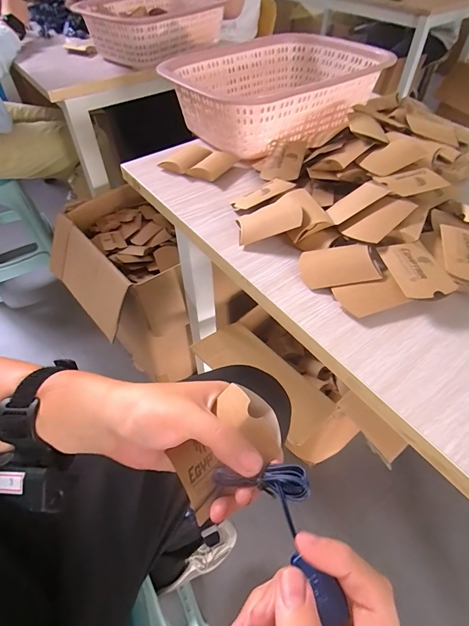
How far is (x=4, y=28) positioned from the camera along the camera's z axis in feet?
3.407

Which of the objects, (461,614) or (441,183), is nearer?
(441,183)

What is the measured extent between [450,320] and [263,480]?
0.288 meters

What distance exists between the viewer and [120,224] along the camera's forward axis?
3.272ft

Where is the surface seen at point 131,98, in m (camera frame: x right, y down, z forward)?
(-0.284, -0.591, 0.977)

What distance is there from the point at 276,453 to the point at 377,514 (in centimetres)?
90.7

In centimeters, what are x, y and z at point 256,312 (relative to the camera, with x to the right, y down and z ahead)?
(5.6, -0.2, 89.3)

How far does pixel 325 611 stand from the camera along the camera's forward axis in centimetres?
17.4

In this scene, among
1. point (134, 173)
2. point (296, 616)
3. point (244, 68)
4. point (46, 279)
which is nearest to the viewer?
point (296, 616)

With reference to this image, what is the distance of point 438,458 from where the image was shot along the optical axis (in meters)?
0.292

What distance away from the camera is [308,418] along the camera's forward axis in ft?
2.144

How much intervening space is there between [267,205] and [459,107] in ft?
6.853

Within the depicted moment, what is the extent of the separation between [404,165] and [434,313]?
0.219m

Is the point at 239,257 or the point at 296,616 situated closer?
the point at 296,616

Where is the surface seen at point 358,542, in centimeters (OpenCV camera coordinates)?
(32.2, 59.4, 91.7)

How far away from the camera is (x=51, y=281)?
4.693ft

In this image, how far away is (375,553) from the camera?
88.7cm

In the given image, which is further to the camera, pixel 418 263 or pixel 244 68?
pixel 244 68

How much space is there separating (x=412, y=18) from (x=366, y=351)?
1763mm

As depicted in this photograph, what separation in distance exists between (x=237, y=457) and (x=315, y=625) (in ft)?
0.263

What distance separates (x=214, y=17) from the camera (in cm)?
94.8

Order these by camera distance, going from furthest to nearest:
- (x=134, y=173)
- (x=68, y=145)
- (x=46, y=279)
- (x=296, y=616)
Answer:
(x=46, y=279) > (x=68, y=145) > (x=134, y=173) > (x=296, y=616)

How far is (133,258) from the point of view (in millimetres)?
897
